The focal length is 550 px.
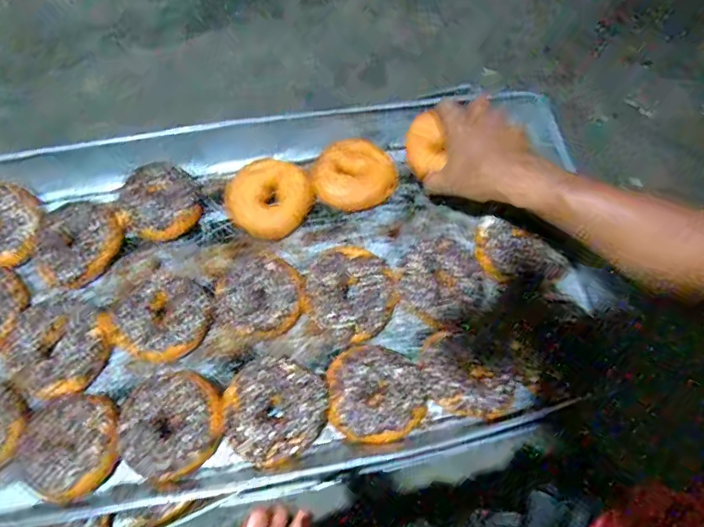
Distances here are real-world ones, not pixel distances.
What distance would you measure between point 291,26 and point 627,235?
0.892 metres

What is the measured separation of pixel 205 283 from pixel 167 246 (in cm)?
7.7

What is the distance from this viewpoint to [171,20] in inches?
44.92

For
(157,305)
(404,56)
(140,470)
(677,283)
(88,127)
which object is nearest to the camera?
(677,283)

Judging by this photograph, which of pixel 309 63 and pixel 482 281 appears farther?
pixel 309 63

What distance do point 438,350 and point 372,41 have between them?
30.27 inches

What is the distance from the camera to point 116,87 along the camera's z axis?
1.198 meters

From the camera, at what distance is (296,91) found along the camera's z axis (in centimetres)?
122.3

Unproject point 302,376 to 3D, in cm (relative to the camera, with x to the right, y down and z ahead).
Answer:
(-4.8, 11.1, 53.4)

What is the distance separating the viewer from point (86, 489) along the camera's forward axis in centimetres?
49.0

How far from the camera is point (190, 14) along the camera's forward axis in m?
1.141

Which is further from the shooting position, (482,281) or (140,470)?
(482,281)

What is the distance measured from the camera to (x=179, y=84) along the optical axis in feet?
4.006

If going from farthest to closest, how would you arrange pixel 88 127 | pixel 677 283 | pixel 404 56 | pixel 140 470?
pixel 88 127 > pixel 404 56 > pixel 140 470 > pixel 677 283

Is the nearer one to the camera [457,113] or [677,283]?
[677,283]

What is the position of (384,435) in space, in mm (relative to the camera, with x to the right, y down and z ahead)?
(30, 163, 519)

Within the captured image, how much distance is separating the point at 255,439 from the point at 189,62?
0.958 metres

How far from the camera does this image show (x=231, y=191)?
2.058 feet

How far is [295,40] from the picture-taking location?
115.2 cm

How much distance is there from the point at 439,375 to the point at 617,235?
209mm

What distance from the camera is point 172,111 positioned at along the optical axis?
1.255m

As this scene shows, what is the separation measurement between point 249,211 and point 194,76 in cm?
73.2

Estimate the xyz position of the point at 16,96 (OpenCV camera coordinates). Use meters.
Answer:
(-0.711, -0.355, 1.149)
